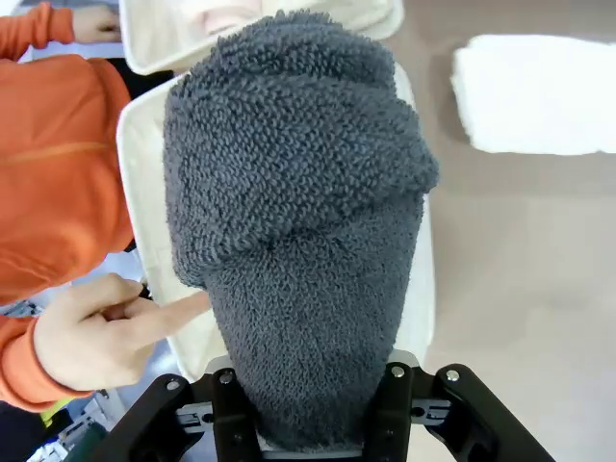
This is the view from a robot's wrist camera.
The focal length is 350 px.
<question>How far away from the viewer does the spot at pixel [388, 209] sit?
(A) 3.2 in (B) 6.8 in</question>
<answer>A</answer>
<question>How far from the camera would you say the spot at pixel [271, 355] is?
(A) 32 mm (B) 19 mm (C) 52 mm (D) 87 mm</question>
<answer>D</answer>
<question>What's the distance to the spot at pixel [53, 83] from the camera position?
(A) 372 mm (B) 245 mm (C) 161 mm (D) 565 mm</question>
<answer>A</answer>
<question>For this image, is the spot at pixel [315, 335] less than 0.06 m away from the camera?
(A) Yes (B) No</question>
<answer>B</answer>
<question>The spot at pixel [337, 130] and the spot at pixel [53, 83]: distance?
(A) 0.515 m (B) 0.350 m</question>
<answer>A</answer>
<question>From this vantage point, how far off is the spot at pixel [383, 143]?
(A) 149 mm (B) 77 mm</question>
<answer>B</answer>
